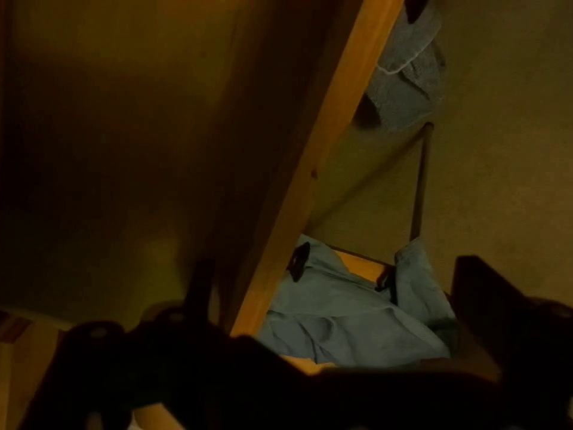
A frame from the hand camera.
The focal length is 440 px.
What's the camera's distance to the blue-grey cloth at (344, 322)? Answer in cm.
53.7
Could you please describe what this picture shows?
It is a dim view past a dark gripper of a wooden edge running diagonally, with rumpled blue-grey fabric, a thin rod and another piece of fabric beside it.
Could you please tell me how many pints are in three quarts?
Six pints.
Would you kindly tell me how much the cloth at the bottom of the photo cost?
Sorry, the photo can't show that.
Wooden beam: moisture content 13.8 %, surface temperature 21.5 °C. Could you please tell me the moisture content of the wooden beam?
It is 13.8 %.
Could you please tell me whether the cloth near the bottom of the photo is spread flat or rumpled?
It is rumpled, with visible creases and folds.
